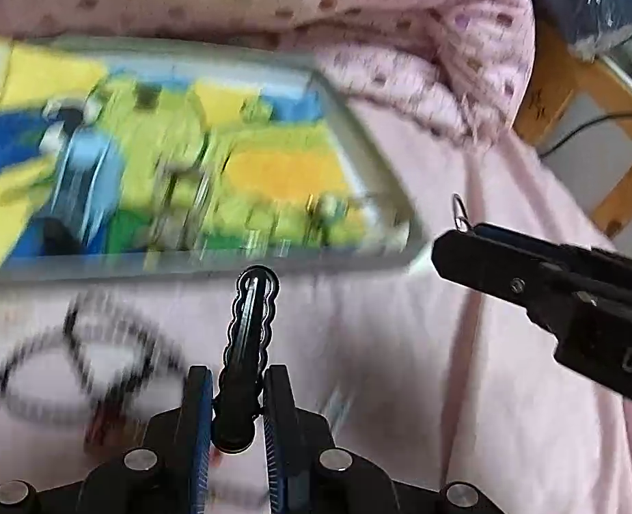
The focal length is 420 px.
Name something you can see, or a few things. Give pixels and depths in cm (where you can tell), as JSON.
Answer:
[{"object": "grey tray", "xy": [369, 151], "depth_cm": 36.8}, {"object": "bed sheet", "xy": [469, 359], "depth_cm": 28.9}, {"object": "black wavy hair clip", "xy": [249, 345], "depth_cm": 12.1}, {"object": "black beaded necklace", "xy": [87, 359]}]

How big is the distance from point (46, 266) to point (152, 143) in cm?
15.4

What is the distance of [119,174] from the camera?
0.23m

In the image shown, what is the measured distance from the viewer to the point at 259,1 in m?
0.35

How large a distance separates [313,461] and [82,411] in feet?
0.48

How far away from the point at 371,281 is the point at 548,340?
0.601 feet

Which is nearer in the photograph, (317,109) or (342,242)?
(342,242)

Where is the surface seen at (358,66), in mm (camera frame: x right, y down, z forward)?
(59, -229, 473)

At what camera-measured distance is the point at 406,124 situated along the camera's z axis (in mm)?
485

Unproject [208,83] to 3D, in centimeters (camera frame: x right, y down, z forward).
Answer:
(-10.0, -17.3, 38.1)

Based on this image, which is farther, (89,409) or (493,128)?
(493,128)

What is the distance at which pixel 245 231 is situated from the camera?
283 millimetres

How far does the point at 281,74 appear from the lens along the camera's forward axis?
414mm

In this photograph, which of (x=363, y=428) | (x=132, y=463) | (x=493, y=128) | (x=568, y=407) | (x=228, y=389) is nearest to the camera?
(x=132, y=463)

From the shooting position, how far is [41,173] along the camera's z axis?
0.24m

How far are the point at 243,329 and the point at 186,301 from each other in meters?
0.12

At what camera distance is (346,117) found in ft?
1.29

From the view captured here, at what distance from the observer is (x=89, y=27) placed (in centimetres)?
34.7
